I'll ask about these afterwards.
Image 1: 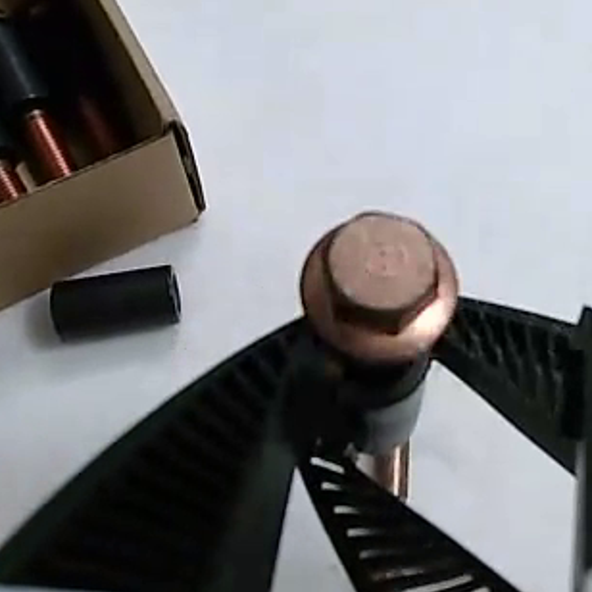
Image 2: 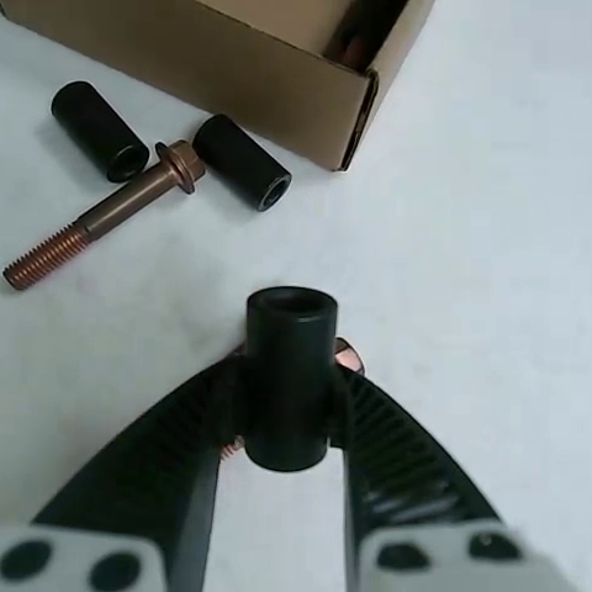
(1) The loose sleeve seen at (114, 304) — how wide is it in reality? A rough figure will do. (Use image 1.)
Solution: 2 centimeters.
